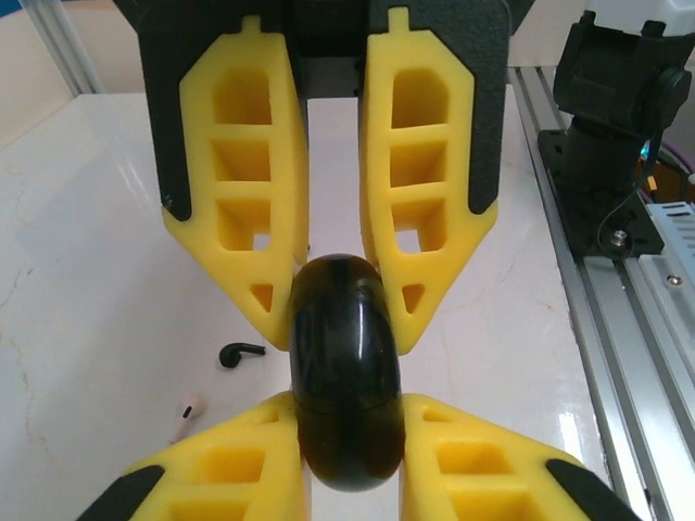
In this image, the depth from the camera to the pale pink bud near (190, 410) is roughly 271 millimeters.
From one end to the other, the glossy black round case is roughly 43 millimeters.
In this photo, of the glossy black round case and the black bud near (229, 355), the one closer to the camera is the glossy black round case.
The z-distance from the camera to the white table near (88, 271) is 392 millimeters.
